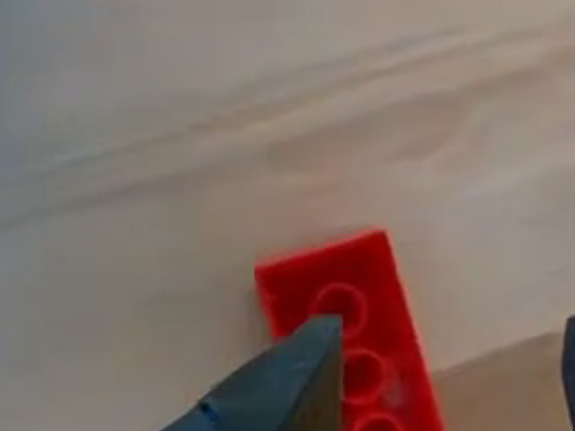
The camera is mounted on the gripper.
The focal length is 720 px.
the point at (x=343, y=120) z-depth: 185 mm.
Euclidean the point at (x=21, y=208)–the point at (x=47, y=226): 7 mm.
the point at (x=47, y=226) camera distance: 180 mm.
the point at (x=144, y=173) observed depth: 181 mm.
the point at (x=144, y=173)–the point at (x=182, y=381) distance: 52 mm.
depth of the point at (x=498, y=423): 191 mm.
